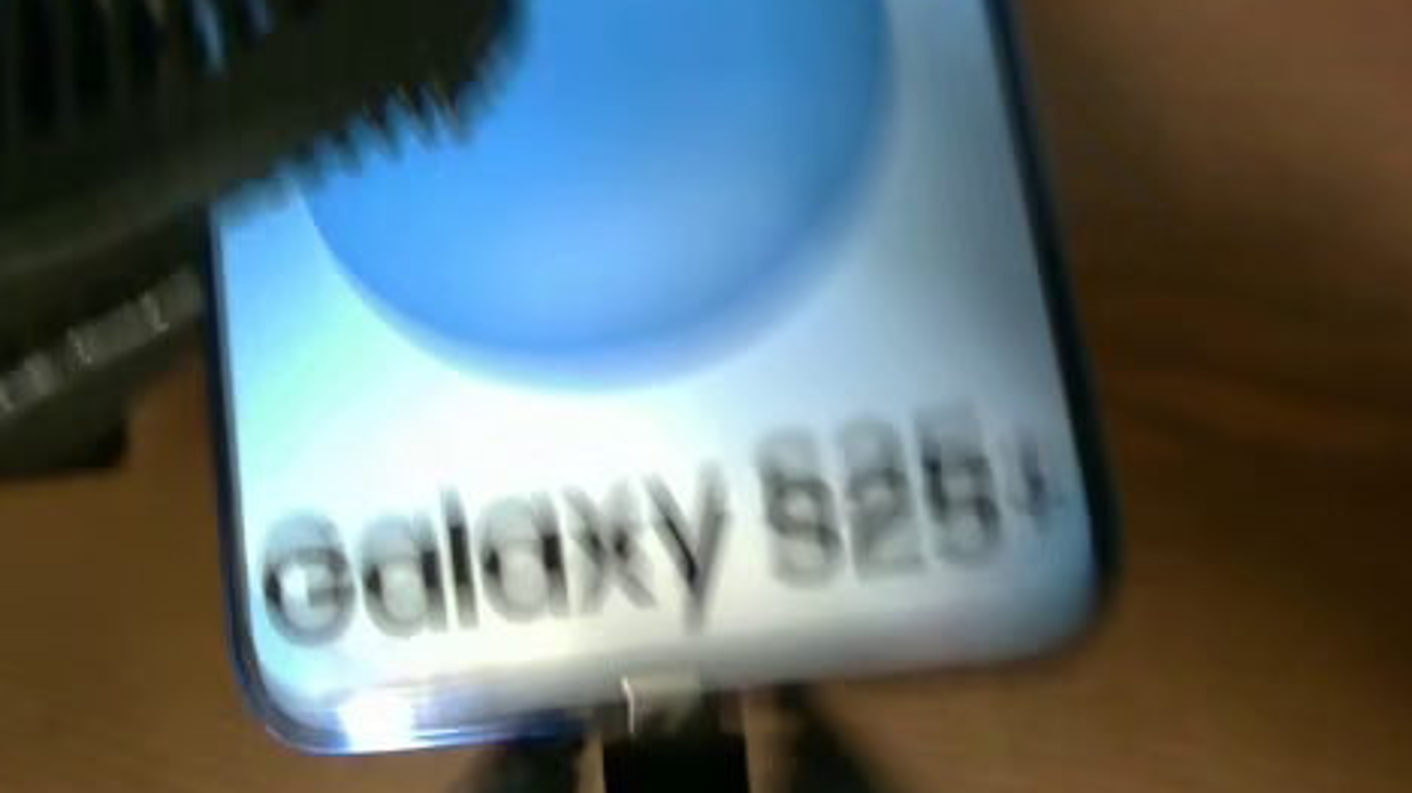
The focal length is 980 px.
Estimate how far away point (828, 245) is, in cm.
7.6
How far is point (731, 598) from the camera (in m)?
0.075
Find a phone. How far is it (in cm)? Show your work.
Location: (662, 432)
Edge pixels: (215, 355), (1050, 227)
Span in the image = sqrt((1050 - 215)**2 + (355 - 227)**2) = 845 px
Actual span ~ 6.8 cm
Distance from the camera = focal length * actual span / span in the image = 980 * 6.8 / 845 = 7.9 cm
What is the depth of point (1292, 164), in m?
0.297
